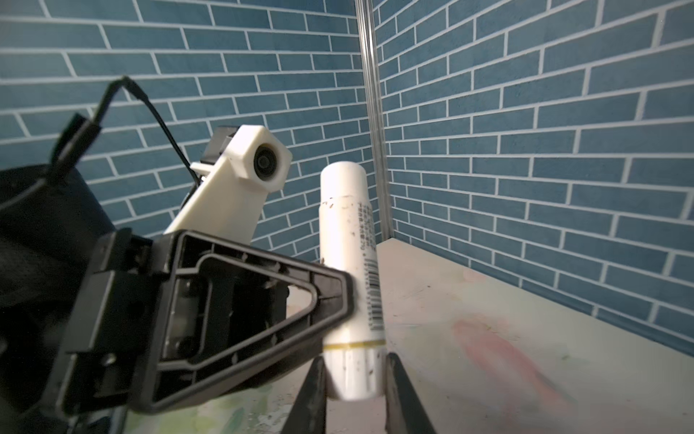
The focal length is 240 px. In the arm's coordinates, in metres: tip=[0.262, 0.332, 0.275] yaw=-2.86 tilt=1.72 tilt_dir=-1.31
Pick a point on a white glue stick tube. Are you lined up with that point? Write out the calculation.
White glue stick tube: pixel (355, 344)
Where the gripper would land, going straight down: (350, 367)
Error right in the picture ≈ 0.004 m
Error up in the picture ≈ -0.003 m
Picture right, in the arm's axes = (cos(yaw), sin(yaw)) = (cos(-2.86), sin(-2.86)) = (-0.961, -0.278)
Picture up, in the arm's axes = (-sin(yaw), cos(yaw)) = (0.278, -0.961)
Move = error right × picture right + error up × picture up = 0.004 × (-0.961, -0.278) + (-0.003) × (0.278, -0.961) = (-0.005, 0.002) m
Goal = tip + move = (0.262, 0.332) + (-0.005, 0.002) = (0.257, 0.334) m
Distance to move = √((-0.005)² + 0.002²) = 0.005 m
Lined up (within 0.02 m)? 0.005 < 0.02, so yes
